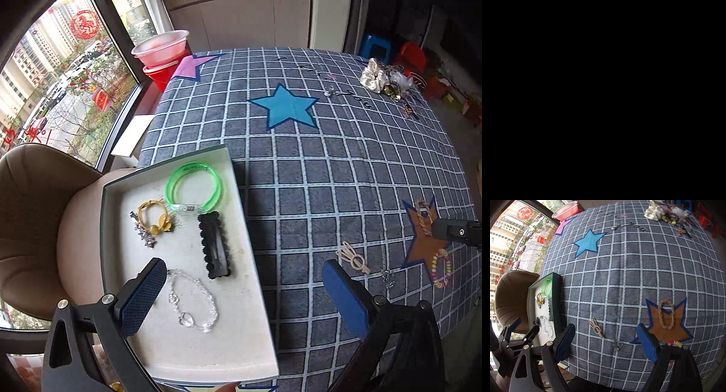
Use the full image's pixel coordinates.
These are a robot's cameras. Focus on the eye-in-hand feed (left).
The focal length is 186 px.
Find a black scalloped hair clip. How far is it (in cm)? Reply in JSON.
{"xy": [215, 245], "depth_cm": 21.8}
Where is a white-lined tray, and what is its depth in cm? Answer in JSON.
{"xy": [258, 355], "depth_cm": 17.4}
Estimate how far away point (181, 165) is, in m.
0.25
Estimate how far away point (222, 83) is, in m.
0.34
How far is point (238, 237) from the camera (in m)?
0.23
